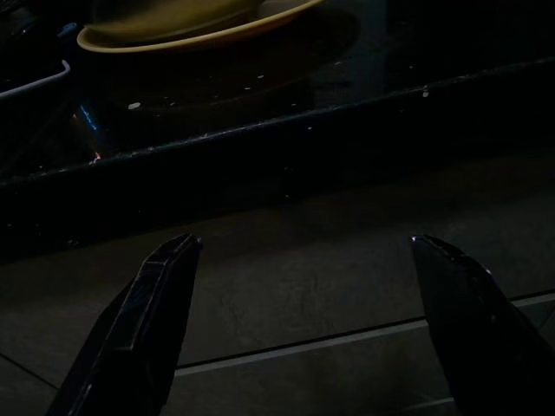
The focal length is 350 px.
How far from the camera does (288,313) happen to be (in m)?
0.289

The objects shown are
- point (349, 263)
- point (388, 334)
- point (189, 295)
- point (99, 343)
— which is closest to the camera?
point (99, 343)

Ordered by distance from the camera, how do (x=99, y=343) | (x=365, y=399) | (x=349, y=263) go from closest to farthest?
(x=99, y=343), (x=349, y=263), (x=365, y=399)

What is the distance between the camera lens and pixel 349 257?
25.1cm

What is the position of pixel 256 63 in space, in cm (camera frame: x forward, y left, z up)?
(20.8, 1.4, 8.3)

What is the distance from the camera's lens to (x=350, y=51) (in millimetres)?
199

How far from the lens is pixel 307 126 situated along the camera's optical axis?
0.160 m

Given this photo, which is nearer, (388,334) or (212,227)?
(212,227)

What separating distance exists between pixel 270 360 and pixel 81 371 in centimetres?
30.7

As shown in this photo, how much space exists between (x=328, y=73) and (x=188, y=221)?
111mm

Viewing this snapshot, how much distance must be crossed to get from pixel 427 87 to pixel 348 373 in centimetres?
33.4

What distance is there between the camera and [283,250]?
0.779ft

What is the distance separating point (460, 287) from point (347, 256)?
0.553 ft

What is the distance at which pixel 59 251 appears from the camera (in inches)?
8.32

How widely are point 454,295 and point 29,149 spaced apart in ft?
0.662

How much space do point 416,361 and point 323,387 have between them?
0.109m

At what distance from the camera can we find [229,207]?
0.194 m

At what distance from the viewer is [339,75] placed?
0.587ft

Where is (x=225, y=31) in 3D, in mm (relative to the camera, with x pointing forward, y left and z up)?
(205, 32, 100)

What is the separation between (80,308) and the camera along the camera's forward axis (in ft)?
0.835

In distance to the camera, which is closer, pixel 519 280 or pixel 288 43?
pixel 288 43

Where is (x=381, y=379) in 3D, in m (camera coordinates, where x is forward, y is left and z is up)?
(0.408, -0.116, -0.203)

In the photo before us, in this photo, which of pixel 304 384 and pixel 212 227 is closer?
pixel 212 227
